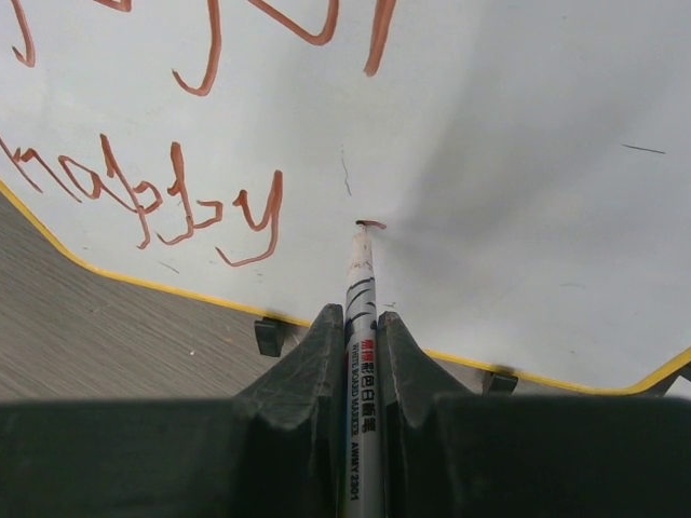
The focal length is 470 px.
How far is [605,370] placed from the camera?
22.8 cm

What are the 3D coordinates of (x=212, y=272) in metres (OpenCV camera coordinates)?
(-0.073, 0.008, 0.263)

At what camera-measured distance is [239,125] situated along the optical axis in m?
0.159

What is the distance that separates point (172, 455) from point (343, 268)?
0.611ft

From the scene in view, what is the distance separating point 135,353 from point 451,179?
280 millimetres

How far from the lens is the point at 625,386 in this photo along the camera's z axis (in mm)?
237

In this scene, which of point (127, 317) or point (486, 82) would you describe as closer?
point (486, 82)

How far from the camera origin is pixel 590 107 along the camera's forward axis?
116mm

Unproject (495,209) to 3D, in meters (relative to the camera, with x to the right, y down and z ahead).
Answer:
(0.051, -0.017, 0.157)

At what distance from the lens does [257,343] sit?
0.292 meters

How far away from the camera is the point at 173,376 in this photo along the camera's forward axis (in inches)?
13.22

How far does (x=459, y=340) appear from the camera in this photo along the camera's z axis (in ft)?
0.809

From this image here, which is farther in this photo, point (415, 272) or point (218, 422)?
point (415, 272)

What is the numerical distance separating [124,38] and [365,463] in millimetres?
136

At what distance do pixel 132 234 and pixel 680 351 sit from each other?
10.71 inches

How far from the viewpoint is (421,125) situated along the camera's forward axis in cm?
13.7

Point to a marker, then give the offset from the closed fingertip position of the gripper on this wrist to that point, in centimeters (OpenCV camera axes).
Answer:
[361, 303], offset (-0.1, -0.6, -0.4)

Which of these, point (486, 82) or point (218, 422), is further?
point (486, 82)
